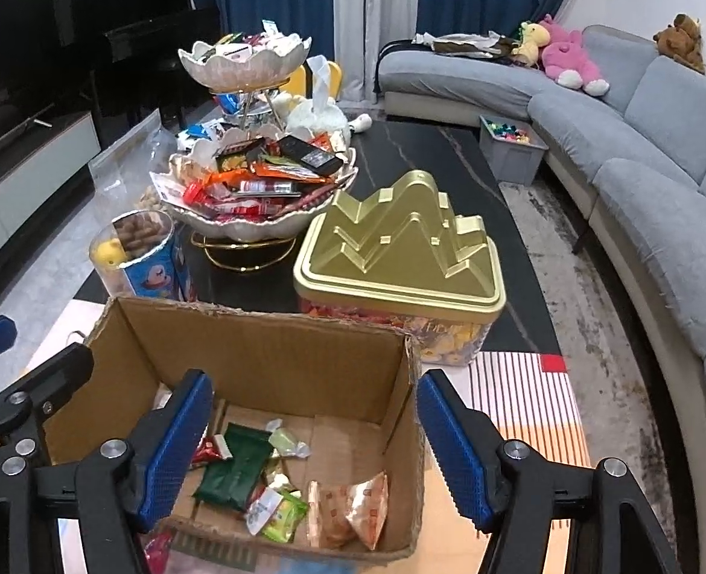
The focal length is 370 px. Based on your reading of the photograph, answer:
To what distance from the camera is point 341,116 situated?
70.8 cm

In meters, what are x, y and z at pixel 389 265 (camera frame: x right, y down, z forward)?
(0.033, -0.019, 0.331)

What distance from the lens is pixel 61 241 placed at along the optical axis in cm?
115.0

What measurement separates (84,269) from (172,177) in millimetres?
898

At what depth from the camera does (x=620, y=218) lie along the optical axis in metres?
0.850

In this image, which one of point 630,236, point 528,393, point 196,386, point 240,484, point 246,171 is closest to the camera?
point 196,386

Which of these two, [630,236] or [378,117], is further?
[378,117]

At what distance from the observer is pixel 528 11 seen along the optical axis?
1776mm

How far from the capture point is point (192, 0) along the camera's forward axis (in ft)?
6.157

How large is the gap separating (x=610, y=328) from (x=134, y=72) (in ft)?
7.556

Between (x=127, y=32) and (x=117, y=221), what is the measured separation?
1.461 m

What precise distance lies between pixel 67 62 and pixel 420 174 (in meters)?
1.753

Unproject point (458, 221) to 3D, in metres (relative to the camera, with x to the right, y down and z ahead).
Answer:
(0.101, -0.061, 0.342)

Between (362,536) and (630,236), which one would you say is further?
(630,236)

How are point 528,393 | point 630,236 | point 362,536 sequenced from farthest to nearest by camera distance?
point 630,236 > point 528,393 > point 362,536

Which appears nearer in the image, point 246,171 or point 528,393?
point 528,393

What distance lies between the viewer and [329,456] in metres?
0.312

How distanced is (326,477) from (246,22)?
102.20 inches

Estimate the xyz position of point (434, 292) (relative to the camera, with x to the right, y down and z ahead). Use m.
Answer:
(0.075, 0.005, 0.335)

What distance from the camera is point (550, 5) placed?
66.97 inches

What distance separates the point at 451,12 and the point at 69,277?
2.559 m

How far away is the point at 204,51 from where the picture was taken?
466 millimetres

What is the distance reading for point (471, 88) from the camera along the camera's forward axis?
1.501m
